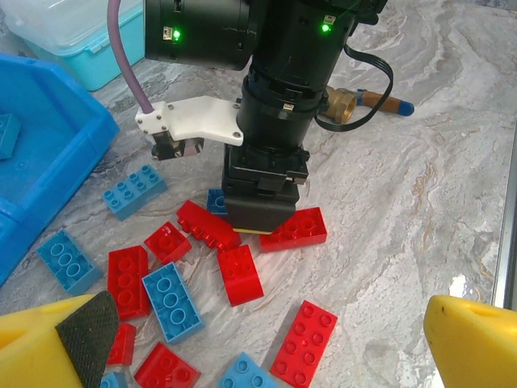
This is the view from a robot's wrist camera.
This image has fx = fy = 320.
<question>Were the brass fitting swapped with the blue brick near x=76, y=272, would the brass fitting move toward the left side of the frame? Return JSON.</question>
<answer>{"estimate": "yes"}</answer>
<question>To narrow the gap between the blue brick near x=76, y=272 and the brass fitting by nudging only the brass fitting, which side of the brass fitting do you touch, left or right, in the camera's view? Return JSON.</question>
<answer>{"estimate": "right"}</answer>
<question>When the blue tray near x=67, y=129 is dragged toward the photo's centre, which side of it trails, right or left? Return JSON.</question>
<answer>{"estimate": "left"}</answer>
